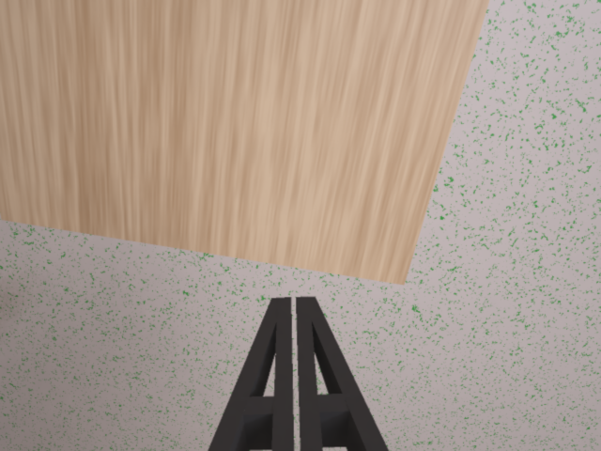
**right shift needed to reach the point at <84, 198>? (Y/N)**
N

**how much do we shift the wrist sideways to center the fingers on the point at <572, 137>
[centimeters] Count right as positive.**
+19

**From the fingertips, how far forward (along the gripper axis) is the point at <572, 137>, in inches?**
7

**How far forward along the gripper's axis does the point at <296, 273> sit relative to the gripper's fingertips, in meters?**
0.17

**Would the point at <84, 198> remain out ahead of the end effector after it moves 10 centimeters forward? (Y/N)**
Y

